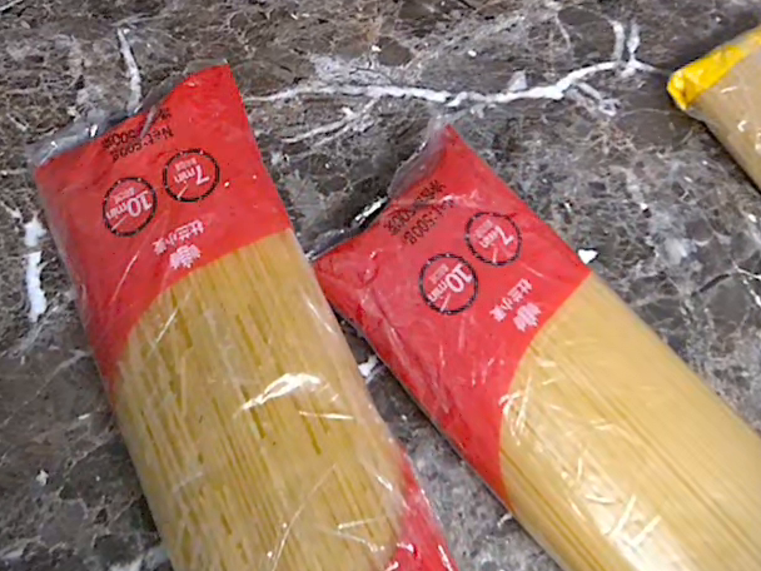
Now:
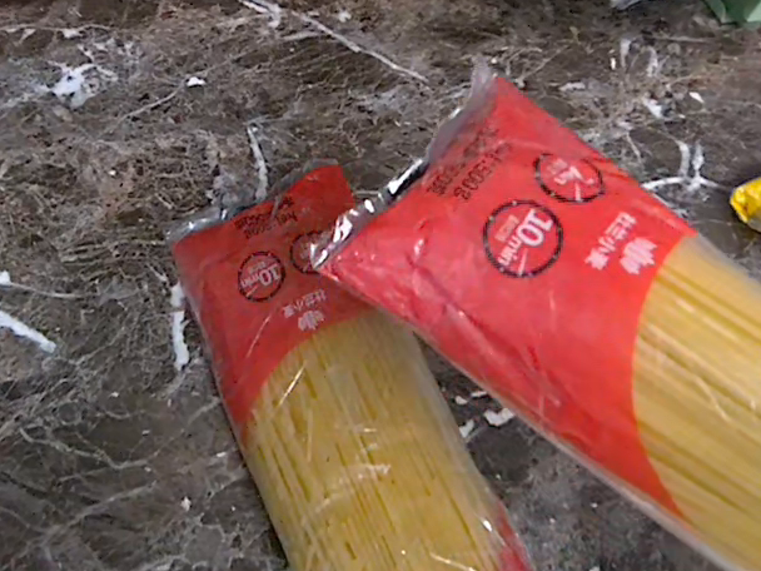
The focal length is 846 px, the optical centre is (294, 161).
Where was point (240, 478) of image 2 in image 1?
[107, 443]
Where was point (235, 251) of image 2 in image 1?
[101, 176]
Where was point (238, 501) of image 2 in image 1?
[103, 469]
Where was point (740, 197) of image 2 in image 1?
[678, 82]
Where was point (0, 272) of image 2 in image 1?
out of view
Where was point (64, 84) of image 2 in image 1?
out of view
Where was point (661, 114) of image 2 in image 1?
out of view
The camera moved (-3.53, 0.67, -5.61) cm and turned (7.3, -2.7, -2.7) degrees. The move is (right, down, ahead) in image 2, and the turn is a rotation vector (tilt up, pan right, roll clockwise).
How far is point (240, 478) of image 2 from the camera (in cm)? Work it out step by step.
Same point in image 1: (107, 443)
Lens distortion: small, but non-square pixels can throw off triangulation
Depth ≈ 34.0 cm
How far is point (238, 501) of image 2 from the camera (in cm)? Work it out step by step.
Same point in image 1: (103, 469)
Lens distortion: small, but non-square pixels can throw off triangulation
Depth ≈ 33.5 cm
